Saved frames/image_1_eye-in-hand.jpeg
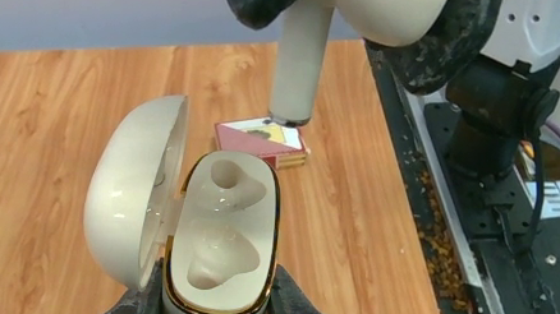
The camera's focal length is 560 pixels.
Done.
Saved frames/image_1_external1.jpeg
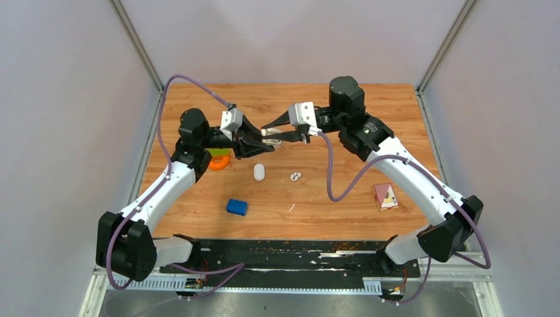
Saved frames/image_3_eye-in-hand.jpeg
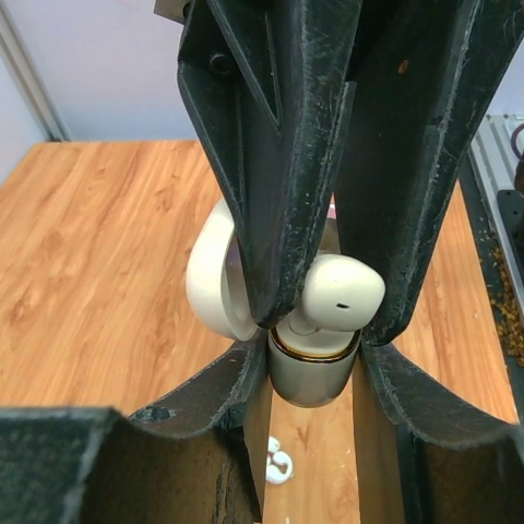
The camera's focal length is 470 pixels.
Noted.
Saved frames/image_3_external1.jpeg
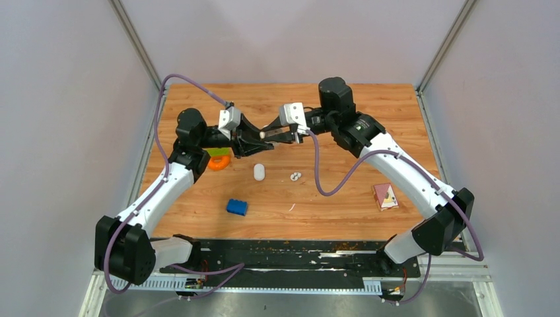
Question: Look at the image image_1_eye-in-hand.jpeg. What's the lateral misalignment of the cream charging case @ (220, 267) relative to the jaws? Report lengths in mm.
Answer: Right by 1 mm

